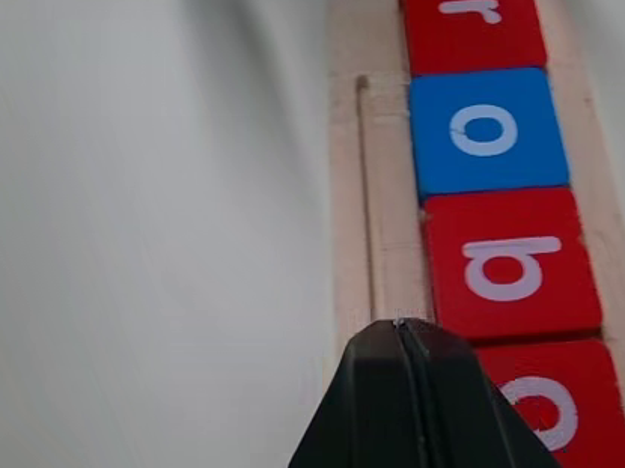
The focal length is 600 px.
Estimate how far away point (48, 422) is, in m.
0.138
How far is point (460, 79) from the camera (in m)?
0.138
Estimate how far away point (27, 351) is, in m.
0.144
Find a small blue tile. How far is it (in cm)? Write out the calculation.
Position in the image: (485, 125)
Edges: (412, 138), (558, 125)
Apparent size = √((558 - 412)² + (138 - 125)²) = 147 px
Actual size ≈ 3.2 cm
Distance = focal length × actual size / apparent size = 600 × 3.2 / 147 = 13.1 cm
